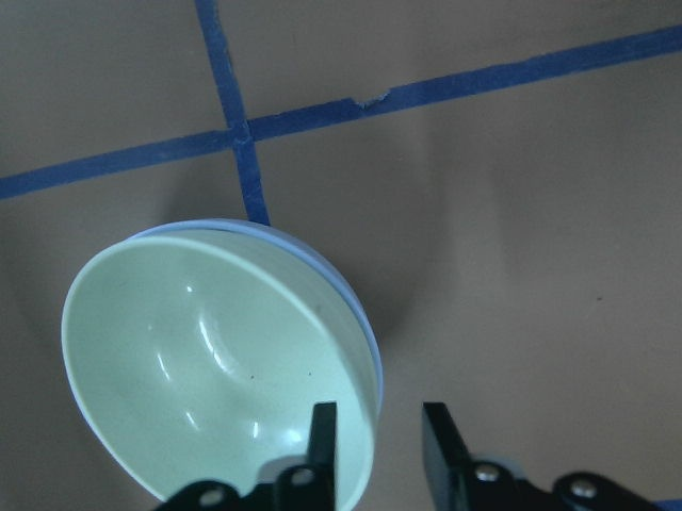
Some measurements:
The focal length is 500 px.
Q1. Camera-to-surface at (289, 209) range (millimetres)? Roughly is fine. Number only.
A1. 237

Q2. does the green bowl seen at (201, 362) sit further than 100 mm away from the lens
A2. Yep

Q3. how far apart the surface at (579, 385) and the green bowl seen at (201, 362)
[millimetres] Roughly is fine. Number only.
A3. 189

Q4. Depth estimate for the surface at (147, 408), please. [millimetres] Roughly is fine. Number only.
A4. 233

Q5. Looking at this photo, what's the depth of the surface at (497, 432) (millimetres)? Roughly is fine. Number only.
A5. 262

